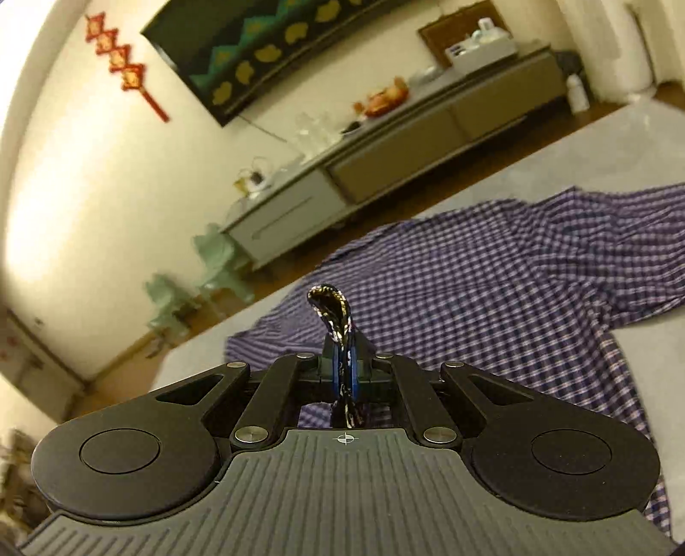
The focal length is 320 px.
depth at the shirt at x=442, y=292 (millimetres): 383
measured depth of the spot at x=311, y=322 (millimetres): 486
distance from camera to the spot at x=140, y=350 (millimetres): 2871
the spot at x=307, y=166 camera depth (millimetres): 1428
